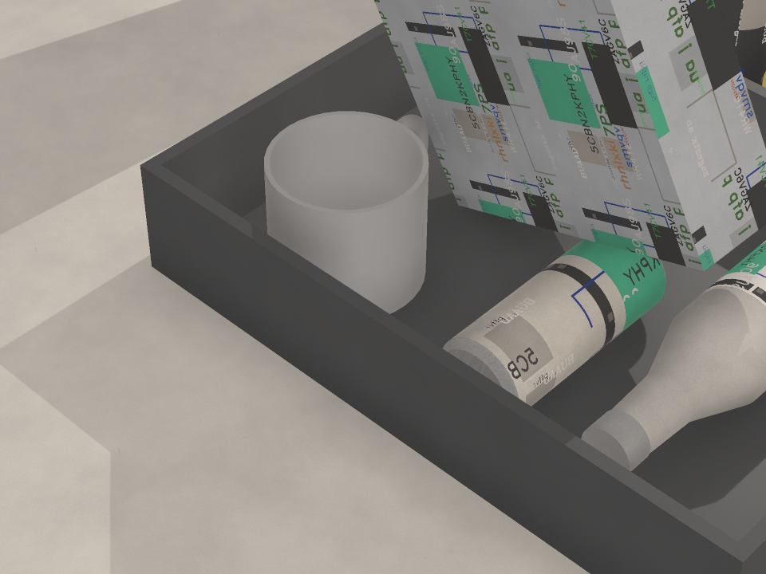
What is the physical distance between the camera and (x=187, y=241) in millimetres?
959

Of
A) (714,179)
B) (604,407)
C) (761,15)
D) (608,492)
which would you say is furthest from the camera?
(761,15)

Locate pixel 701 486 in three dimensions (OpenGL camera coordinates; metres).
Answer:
(0.162, -0.101, -0.879)

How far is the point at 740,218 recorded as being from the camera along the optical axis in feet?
2.864

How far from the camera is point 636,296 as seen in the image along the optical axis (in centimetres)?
93.0

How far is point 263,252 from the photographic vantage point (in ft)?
2.976

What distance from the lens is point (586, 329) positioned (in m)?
0.906

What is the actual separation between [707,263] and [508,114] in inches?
5.57

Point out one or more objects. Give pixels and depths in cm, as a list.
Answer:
- mug [353, 179]: 100.8 cm
- bottle [695, 367]: 87.3 cm

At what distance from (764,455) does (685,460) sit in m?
0.041

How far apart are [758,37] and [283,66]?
30.9 cm

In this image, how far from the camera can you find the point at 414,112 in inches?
43.72

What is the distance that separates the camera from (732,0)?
3.519 feet

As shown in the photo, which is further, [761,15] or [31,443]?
[761,15]

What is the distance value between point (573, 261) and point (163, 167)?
0.755ft

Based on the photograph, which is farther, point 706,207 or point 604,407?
point 604,407

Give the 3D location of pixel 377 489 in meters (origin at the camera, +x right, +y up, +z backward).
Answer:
(-0.003, -0.103, -0.881)

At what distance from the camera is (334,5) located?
47.51 inches
